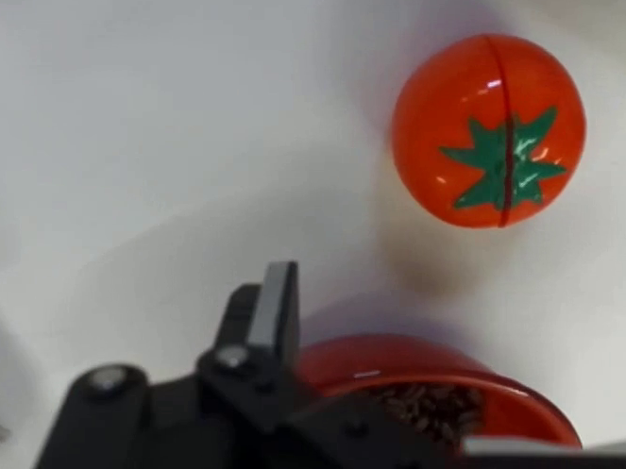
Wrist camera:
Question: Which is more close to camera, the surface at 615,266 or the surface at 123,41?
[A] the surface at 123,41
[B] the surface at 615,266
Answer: A

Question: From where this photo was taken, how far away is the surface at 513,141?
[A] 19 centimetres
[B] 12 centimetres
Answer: A

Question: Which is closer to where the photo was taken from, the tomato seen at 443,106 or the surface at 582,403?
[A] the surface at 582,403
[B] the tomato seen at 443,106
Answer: B

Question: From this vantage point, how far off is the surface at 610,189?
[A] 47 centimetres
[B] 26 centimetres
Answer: B

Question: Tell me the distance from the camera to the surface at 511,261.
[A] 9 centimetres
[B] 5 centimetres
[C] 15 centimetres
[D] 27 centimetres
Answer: D

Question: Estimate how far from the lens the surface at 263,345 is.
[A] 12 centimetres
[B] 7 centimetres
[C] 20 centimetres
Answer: A

